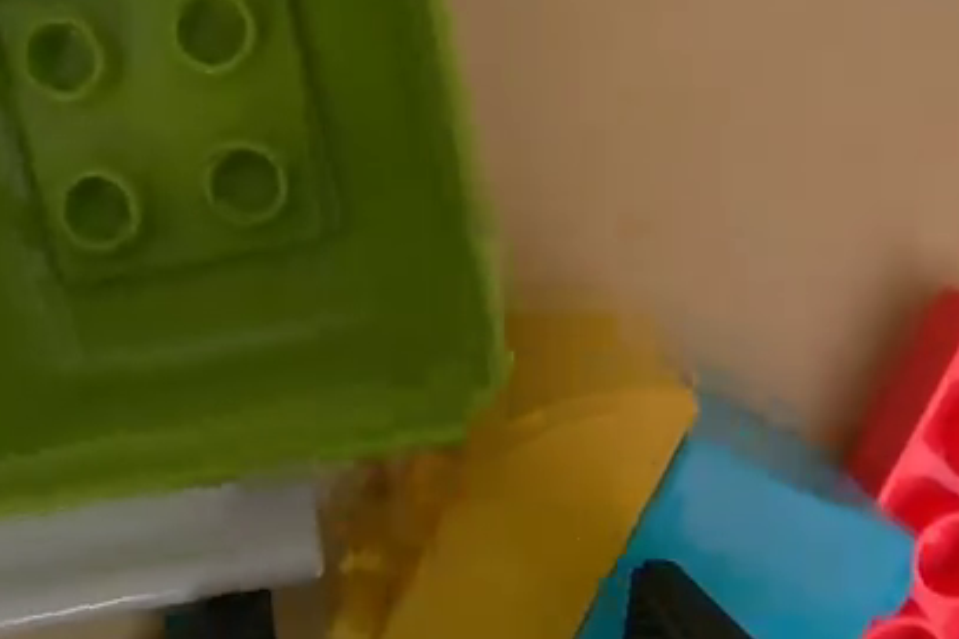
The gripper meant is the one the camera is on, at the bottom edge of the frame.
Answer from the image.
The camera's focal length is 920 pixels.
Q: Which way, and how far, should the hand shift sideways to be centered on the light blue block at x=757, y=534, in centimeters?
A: right: 3.3
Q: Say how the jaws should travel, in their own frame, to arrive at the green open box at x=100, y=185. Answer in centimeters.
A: left: 4.2, up: 3.5, forward: 3.4
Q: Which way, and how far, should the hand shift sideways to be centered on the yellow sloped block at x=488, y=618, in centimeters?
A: right: 0.4
